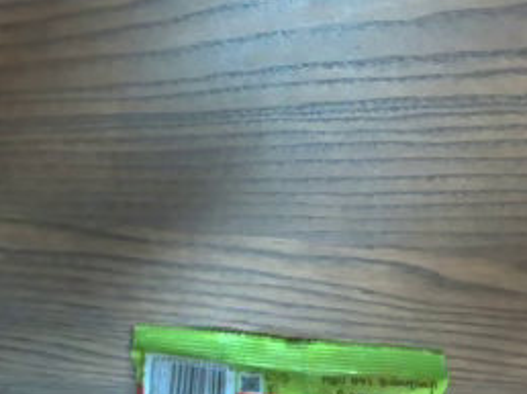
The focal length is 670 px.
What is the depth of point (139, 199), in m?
0.28
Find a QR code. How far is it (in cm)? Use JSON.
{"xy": [250, 378], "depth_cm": 28.1}
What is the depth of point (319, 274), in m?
0.30
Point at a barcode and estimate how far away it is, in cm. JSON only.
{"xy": [186, 384], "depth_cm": 27.5}
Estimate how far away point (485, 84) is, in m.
0.29
